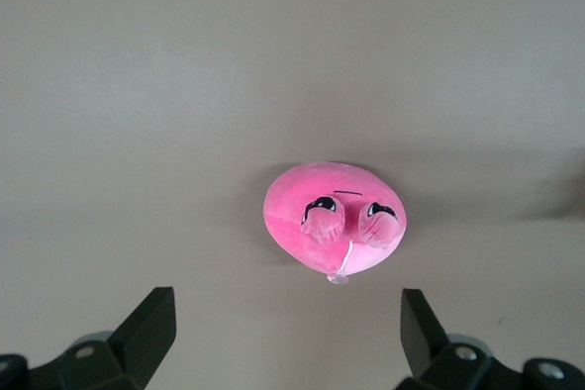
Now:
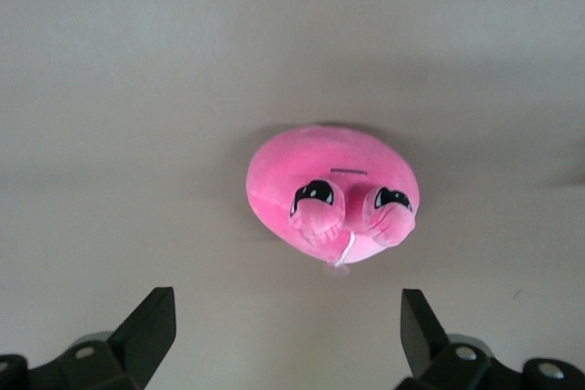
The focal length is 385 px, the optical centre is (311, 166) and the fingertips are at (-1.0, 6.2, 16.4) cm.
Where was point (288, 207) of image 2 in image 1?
[299, 220]
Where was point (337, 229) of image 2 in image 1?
[338, 230]
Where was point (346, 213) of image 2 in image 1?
[346, 222]
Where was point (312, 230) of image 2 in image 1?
[319, 230]
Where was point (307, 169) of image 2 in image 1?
[315, 191]
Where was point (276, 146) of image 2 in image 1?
[289, 176]
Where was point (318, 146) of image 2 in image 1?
[323, 174]
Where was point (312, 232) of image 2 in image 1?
[319, 231]
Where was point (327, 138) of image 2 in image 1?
[330, 168]
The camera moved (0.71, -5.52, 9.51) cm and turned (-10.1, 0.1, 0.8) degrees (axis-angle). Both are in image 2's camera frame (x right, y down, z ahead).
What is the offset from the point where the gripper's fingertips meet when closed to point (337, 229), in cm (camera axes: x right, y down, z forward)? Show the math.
Same point in image 1: (338, 230)
Lens distortion: small
With the camera's turn undone = (338, 230) rotated by (10.1, -0.1, -0.8) degrees = (337, 161)
Parallax in y = 161 - 229 = -68 px
Pixels from centre = 161 - 166 = -5 px
Depth = (focal length × move down - pixels from centre × move ahead) / parallax = (385 × (-5.52) - (-5) × 9.51) / (-68) = (-2125.2 - (-47.55)) / (-68) = -2077.65 / (-68) = 30.6 cm
Right of the camera = (x - centre x) × depth / focal length = (337 - 311) × 30.6 / 385 = 2.1 cm
Down from the camera = (y - centre y) × depth / focal length = (229 - 166) × 30.6 / 385 = 5.0 cm
From the fingertips = (right, down, depth) - fingertips = (2.1, 5.0, 30.6) - (-1.0, 6.2, 16.4) = (3.1, -1.2, 14.2) cm
Between the fingers? no
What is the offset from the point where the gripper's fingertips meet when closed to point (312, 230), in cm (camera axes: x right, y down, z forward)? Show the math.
Same point in image 1: (319, 230)
Lens distortion: small
With the camera's turn undone = (319, 230) rotated by (10.1, -0.1, -0.8) degrees = (319, 161)
Parallax in y = 161 - 230 = -69 px
Pixels from centre = 161 - 166 = -5 px
Depth = (focal length × move down - pixels from centre × move ahead) / parallax = (385 × (-5.52) - (-5) × 9.51) / (-69) = (-2125.2 - (-47.55)) / (-69) = -2077.65 / (-69) = 30.1 cm
Right of the camera = (x - centre x) × depth / focal length = (312 - 311) × 30.1 / 385 = 0.1 cm
Down from the camera = (y - centre y) × depth / focal length = (230 - 166) × 30.1 / 385 = 5.0 cm
From the fingertips = (right, down, depth) - fingertips = (0.1, 5.0, 30.1) - (-1.0, 6.2, 16.4) = (1.1, -1.2, 13.7) cm
Between the fingers? no
